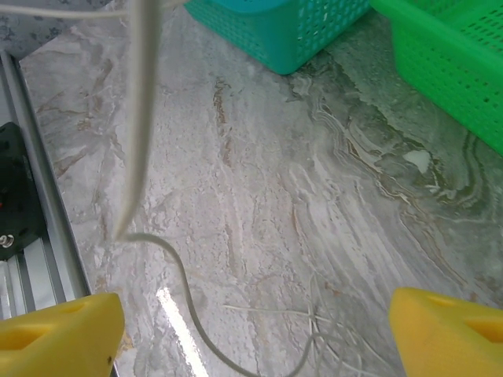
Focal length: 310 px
### If I wanted my jaws lined up with the green basket at 448,41, how far would I slide sideways?
About 111 mm to the right, I think.

### Does the TCP fall short of the green basket at 448,41 after 200 mm along its heading?
no

### Compute the distance along the gripper's forward axis from the finger tips to the teal basket at 281,33.
The teal basket at 281,33 is 223 mm ahead.

### Give the lateral move that would center the gripper on the teal basket at 281,33.
That's 25 mm to the right.

